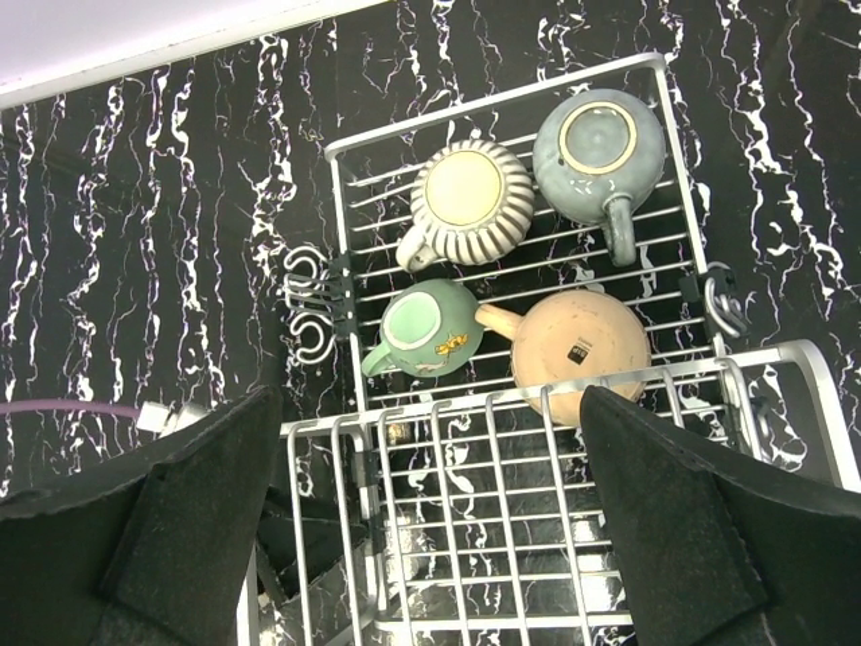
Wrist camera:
Q1. Scanning the image left to right, which of the tan cup at (x=581, y=333) or the teal-green cup at (x=432, y=333) would the arm reach last?
(A) the tan cup
(B) the teal-green cup
A1. A

Q2. A person stands opposite the camera, facing it. Is 'reach right from the tan cup at (x=581, y=333)' the right advice for getting the teal-green cup at (x=432, y=333)?
(A) yes
(B) no
A2. A

